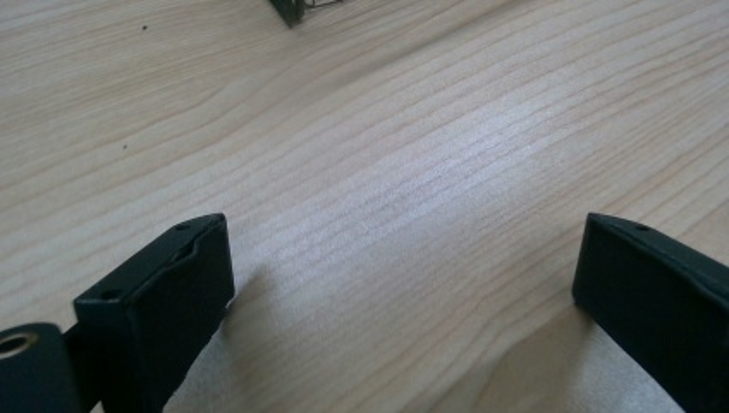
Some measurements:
distance from camera to the point at <269, 372>? Tell me briefly. I'd estimate 9.2 centimetres.
What's the z-distance of the point at <200, 117> from the camera? Tell me briefly. Around 12.8 centimetres.
How far back from the lens is the point at <640, 50>? Tell me briefly. Somewhere near 13.6 centimetres.
